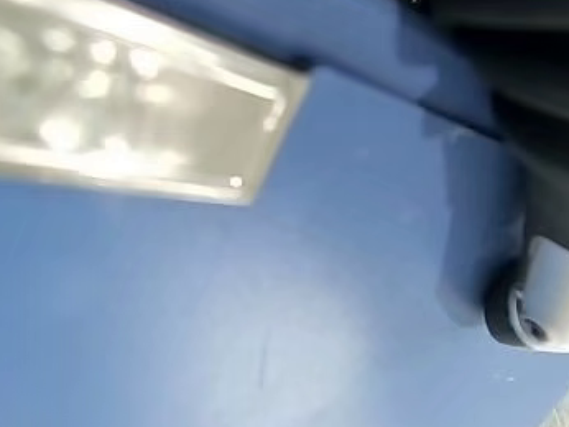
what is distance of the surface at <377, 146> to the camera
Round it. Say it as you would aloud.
Three inches
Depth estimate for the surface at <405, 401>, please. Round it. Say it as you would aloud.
Five inches
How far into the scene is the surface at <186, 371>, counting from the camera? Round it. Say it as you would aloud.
Three inches
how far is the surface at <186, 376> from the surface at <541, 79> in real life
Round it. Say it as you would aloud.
Three inches
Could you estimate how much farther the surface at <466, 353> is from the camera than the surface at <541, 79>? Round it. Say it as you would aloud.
Two inches
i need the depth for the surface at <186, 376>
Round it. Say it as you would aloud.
Three inches
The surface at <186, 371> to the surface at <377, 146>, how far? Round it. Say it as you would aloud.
Two inches
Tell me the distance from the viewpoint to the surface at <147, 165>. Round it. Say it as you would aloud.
Three inches
